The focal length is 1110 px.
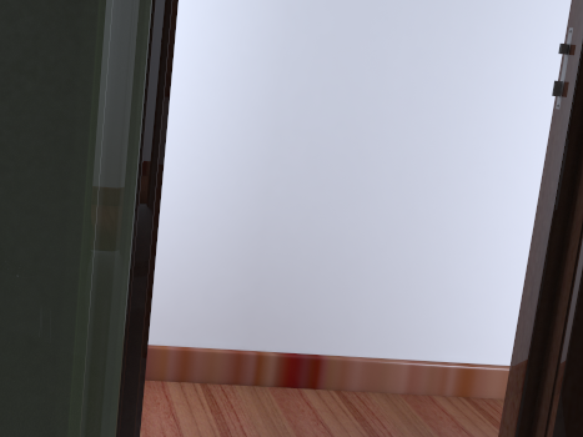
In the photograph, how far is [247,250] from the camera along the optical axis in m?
3.40

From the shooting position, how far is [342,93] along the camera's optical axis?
3380mm

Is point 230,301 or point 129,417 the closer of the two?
point 129,417

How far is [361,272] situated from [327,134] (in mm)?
448

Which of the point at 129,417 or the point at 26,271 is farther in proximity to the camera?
the point at 129,417

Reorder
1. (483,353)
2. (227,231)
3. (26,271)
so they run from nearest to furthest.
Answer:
(26,271), (227,231), (483,353)

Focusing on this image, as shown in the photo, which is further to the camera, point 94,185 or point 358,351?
point 358,351

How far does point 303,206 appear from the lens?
341 centimetres

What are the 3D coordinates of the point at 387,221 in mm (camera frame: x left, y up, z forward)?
(-297, -12, 3477)

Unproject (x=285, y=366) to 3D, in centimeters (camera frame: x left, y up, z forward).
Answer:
(2, -47, 346)

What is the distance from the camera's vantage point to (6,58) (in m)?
0.92

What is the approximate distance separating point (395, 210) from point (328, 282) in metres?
0.30

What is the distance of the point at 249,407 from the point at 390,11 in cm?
125

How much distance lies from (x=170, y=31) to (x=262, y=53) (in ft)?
4.84

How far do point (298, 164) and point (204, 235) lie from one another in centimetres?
36

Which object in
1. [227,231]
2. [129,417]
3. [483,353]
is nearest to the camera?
[129,417]

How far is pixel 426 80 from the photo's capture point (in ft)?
11.2

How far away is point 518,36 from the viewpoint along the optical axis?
346 cm

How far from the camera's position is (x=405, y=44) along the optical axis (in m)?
3.39

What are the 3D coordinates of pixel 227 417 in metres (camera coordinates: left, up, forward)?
(0.18, -0.57, 3.13)

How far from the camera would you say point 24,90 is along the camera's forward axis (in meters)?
0.93

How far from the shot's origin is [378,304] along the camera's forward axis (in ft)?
11.5

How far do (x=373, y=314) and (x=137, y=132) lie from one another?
262 centimetres
